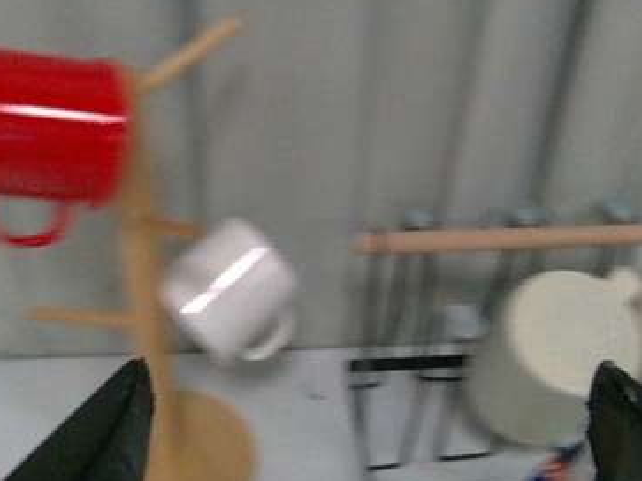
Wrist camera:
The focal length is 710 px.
Operator: If paint floods the photo upward from the bottom, does the cup stay clear of it longer than the wooden mug tree?
Robot: Yes.
Operator: Compared with the right side of the image, does the left side show more or less of the wooden mug tree?
Robot: More.
Operator: Suppose the photo fades out column by column, beginning on the left. Is the wooden mug tree gone before the middle of the picture?
Robot: Yes.
